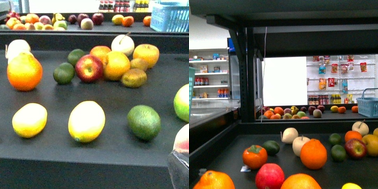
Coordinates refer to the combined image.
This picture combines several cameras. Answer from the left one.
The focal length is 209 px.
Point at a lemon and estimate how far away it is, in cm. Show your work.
Pixel: (86, 121)
Edge pixels: (68, 121), (105, 121)
Size in the image = 105 - 68 = 37 px
True size ≈ 7.0 cm
Depth = focal length × true size / size in the image = 209 × 7.0 / 37 = 39.5 cm
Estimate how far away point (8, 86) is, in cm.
62.8
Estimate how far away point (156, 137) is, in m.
0.402
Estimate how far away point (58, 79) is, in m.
0.621
